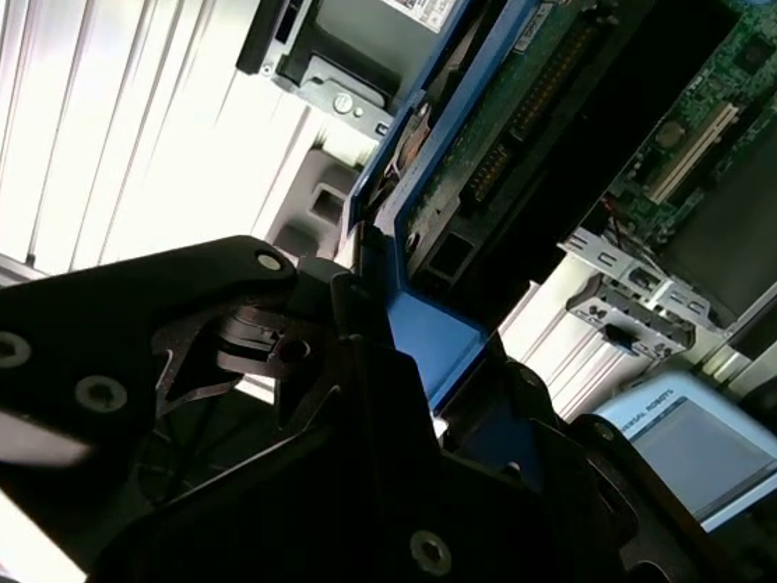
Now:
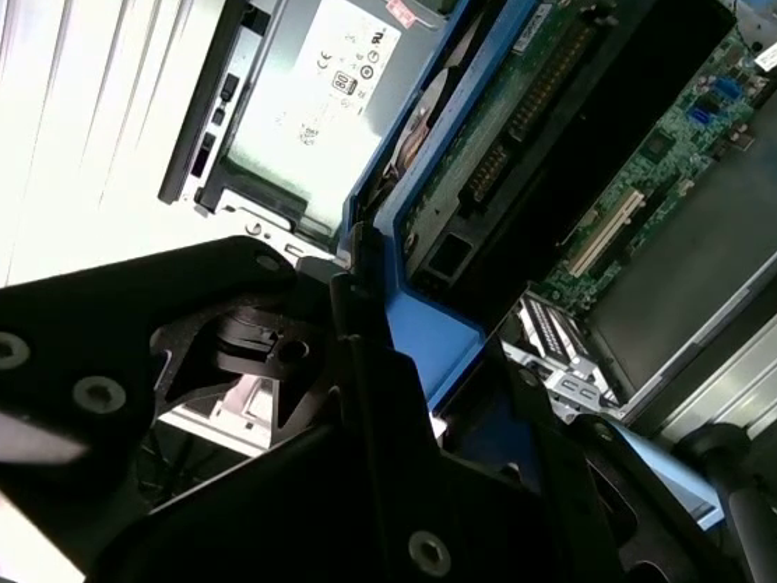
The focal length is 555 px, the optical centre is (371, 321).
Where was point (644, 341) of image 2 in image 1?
[748, 259]
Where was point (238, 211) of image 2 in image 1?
[326, 83]
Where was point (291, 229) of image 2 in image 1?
[384, 107]
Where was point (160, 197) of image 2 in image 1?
[238, 67]
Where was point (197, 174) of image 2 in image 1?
[282, 38]
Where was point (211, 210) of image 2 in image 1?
[296, 82]
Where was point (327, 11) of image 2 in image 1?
out of view
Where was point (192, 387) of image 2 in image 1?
on the gripper
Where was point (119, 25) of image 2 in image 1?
out of view
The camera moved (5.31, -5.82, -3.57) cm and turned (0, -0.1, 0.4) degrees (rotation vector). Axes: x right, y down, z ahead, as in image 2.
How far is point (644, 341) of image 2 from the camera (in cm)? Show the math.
Match in image 1: (748, 259)
Lens distortion: small
Without the rotation = (748, 259) rotated by (0, 0.1, -0.4) degrees = (749, 256)
Shift in x = 749 - 644 = 105 px
Pixels from centre = 749 - 371 = 378 px
Depth = (focal length · move right - pixels from centre · move ahead) / shift = (555 · 5.31 - 378 · (-3.57)) / 105 = (2947.05 - (-1349.46)) / 105 = 4296.51 / 105 = 40.9 cm
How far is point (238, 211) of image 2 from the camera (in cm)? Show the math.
Match in image 1: (326, 83)
Lens distortion: small
Without the rotation = (326, 83) rotated by (0, 0.1, -0.4) degrees = (325, 83)
Shift in y = 83 - 211 = -128 px
Pixels from centre = 83 - 321 = -238 px
Depth = (focal length · move down - pixels from centre · move ahead) / shift = (555 · (-5.82) - (-238) · (-3.57)) / (-128) = (-3230.1 - 849.66) / (-128) = -4079.76 / (-128) = 31.9 cm
